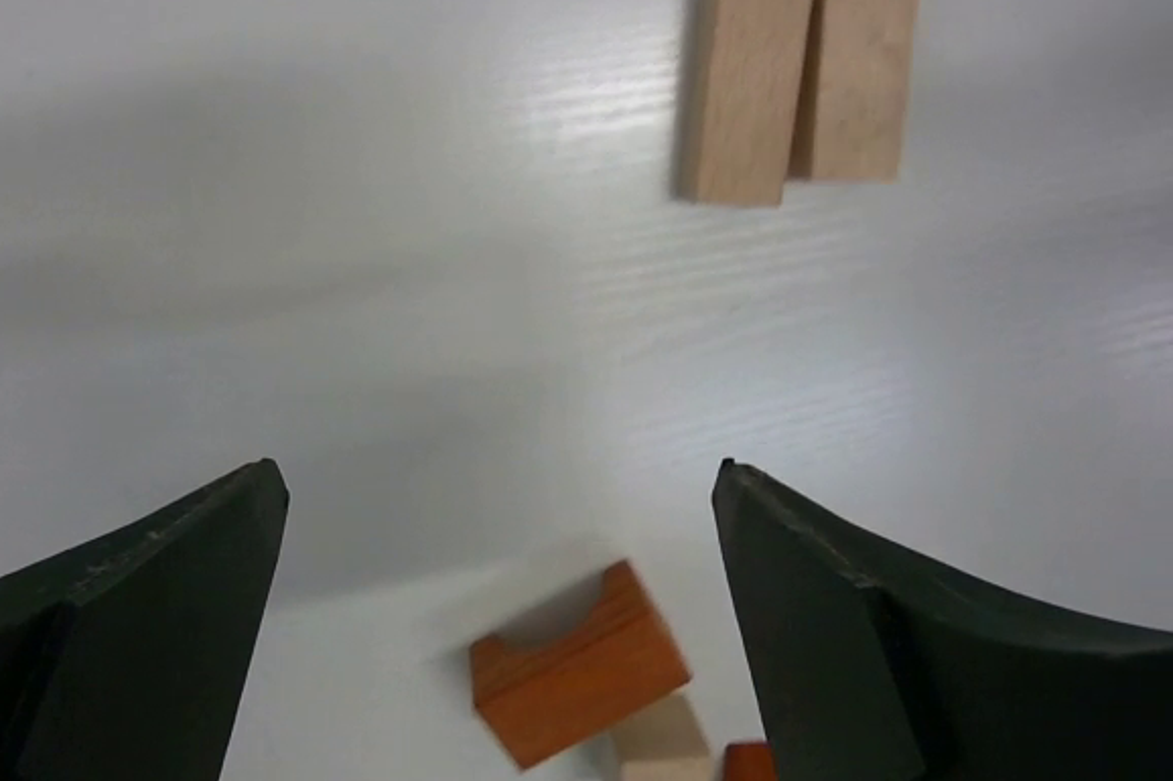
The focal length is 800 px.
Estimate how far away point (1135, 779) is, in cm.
5.1
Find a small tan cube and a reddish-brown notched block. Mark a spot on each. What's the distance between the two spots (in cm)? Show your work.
Small tan cube: at (660, 749), depth ≈ 24.3 cm
Reddish-brown notched block: at (548, 698), depth ≈ 23.0 cm
Offset across the image ≈ 4.1 cm
Depth offset = 24.3 - 23.0 = 1.3 cm
Total distance = √(offset across the image² + depth offset²) = √(4.1² + 1.3²) = 4.3 cm
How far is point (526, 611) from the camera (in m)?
0.252
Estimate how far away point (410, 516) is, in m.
0.238
